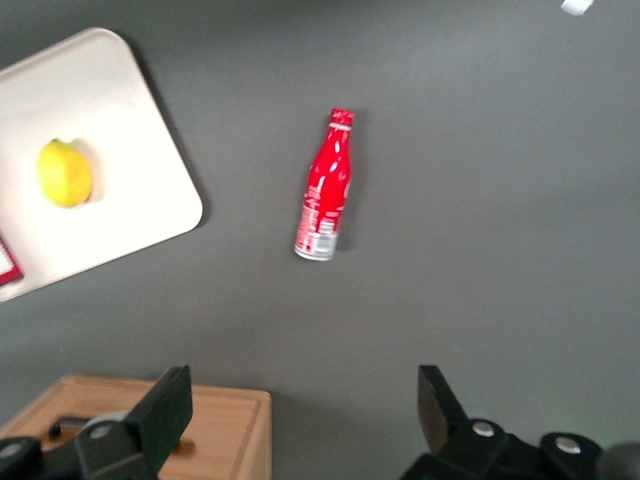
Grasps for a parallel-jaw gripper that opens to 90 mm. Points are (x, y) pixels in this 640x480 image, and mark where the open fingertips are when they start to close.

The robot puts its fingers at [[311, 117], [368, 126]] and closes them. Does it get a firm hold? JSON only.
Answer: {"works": false, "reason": "off_balance"}

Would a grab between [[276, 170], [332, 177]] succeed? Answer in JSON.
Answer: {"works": false, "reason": "finger_hits_object"}

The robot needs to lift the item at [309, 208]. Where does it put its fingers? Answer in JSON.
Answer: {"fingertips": [[299, 179], [355, 190]]}

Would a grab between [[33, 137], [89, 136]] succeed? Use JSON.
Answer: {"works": false, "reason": "slips"}

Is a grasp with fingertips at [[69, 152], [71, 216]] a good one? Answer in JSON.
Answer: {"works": false, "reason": "finger_hits_object"}

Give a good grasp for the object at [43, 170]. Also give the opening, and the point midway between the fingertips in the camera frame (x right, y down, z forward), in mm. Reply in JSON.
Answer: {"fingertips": [[34, 168], [101, 167]], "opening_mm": 88, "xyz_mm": [-329, -93, 489]}

